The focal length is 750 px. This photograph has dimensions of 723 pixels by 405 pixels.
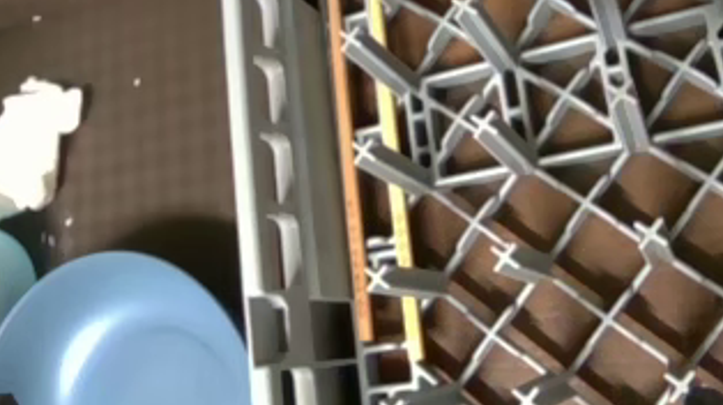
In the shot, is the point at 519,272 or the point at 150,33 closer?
the point at 519,272

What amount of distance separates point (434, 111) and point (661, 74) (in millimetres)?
111

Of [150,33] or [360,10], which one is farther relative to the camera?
[150,33]

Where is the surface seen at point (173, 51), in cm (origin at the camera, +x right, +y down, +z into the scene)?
(-12.2, -9.8, 48.1)

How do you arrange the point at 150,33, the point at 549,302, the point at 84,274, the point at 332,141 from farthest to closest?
the point at 150,33 > the point at 84,274 > the point at 332,141 > the point at 549,302

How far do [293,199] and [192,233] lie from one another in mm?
122

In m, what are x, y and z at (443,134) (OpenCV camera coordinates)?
(0.042, -0.035, 0.387)

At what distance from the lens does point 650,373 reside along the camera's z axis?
334mm

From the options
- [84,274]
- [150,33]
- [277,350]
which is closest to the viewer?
[277,350]

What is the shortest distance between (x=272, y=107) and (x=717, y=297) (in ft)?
0.72

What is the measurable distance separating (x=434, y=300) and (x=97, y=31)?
30.7 centimetres

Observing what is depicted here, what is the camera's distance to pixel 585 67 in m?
0.36

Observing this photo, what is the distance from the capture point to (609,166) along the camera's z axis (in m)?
0.35

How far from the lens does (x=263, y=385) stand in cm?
31.1

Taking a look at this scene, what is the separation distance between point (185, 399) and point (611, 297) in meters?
0.24

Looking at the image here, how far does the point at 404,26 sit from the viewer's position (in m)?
0.41

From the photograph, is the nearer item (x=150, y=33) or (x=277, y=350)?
(x=277, y=350)

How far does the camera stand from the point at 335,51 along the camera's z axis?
1.334 feet

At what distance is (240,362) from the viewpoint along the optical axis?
16.48 inches

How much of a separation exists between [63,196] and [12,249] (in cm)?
4.7

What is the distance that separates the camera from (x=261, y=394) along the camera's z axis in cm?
30.9

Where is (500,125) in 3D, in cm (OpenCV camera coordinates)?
(6.4, -3.6, 34.2)

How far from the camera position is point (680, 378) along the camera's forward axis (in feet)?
1.06
